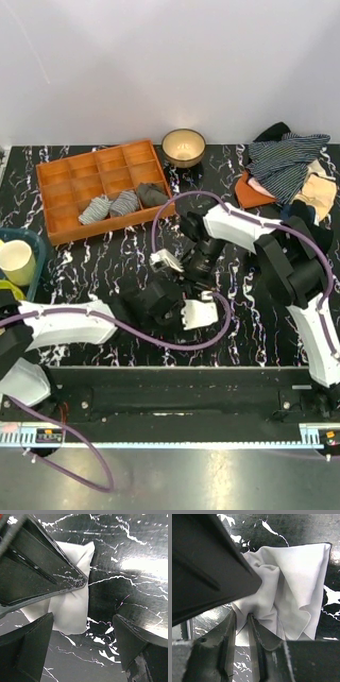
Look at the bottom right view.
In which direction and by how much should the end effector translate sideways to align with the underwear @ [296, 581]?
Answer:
right 4.4 cm
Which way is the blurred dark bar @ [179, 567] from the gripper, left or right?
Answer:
left
